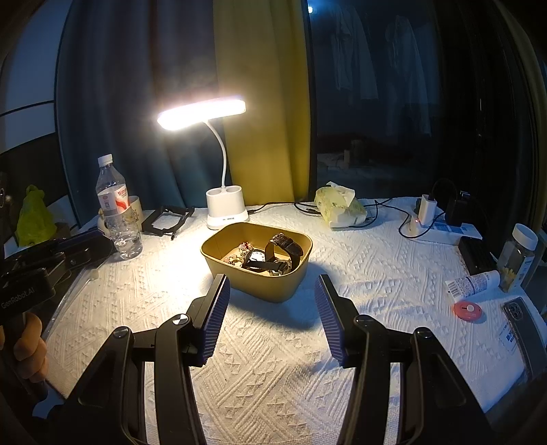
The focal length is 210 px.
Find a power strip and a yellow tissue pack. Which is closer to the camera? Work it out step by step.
Power strip: pixel (441, 228), depth ≈ 34.7 cm
Yellow tissue pack: pixel (338, 205), depth ≈ 42.5 cm
Comparison: 34.7 < 42.5
Closer: power strip
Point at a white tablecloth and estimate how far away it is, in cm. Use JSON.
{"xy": [376, 260], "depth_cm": 33.7}
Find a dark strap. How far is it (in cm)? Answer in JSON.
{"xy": [286, 245], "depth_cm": 28.6}
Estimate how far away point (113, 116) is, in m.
0.43
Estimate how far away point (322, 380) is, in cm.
17.2
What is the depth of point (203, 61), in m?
0.39
